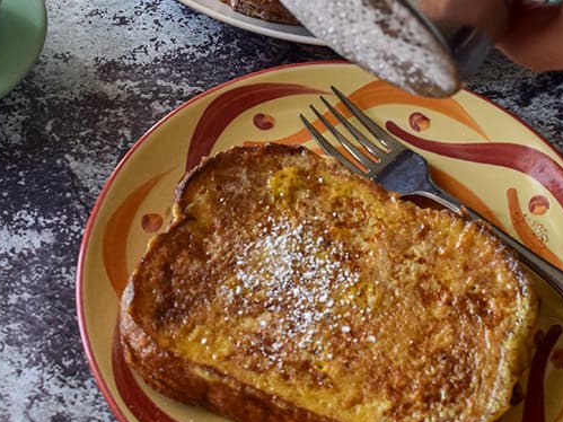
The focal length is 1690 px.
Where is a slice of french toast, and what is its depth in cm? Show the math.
Location: (330, 314)
Edges: (147, 249), (516, 379)
Apparent size = √((516 - 147)² + (379 - 249)²) = 391 px
Physical size ≈ 13.9 cm
Depth = focal length × physical size / apparent size = 1690 × 13.9 / 391 = 60.1 cm
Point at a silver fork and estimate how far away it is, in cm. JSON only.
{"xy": [420, 182], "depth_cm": 64.9}
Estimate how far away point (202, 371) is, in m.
0.58
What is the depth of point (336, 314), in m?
0.60
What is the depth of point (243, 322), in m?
0.60
